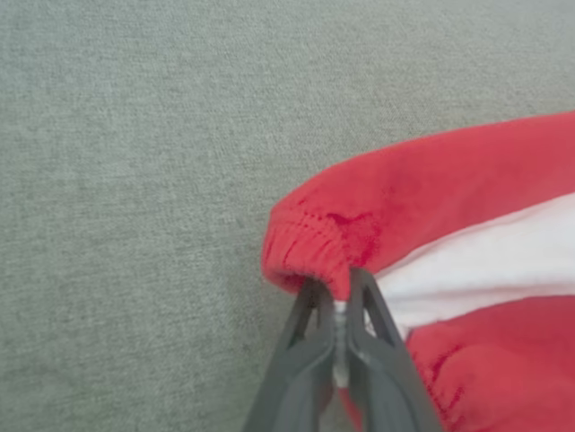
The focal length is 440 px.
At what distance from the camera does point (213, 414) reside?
0.364 feet

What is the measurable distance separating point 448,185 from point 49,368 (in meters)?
0.12

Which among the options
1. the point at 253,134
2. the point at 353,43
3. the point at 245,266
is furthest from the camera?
the point at 353,43

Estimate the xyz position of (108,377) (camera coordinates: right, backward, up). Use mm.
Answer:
(-46, -111, -42)

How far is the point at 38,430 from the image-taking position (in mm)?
101

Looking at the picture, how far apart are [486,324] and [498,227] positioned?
3.2cm

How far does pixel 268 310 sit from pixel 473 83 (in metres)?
0.18

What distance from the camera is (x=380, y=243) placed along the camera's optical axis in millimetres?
118

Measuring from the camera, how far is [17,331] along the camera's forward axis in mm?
113

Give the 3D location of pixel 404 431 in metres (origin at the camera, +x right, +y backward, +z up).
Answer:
(0.017, -0.060, -0.032)

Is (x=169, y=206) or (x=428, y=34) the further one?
(x=428, y=34)

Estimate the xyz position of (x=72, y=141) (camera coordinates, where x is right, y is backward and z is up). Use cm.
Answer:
(-7.0, -15.1, 2.4)

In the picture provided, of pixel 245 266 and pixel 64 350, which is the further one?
pixel 245 266

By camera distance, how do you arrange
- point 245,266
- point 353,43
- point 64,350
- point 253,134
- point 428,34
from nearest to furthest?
point 64,350, point 245,266, point 253,134, point 353,43, point 428,34

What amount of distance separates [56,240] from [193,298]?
42 mm

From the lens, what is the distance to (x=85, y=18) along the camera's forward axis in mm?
193

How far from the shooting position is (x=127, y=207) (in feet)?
0.46

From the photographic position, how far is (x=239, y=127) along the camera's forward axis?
17.2cm

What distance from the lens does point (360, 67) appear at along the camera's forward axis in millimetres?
216

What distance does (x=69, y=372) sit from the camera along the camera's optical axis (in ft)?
0.36

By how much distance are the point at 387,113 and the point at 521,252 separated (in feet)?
0.31

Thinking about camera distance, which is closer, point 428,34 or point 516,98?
point 516,98

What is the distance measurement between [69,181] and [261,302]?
0.07 meters
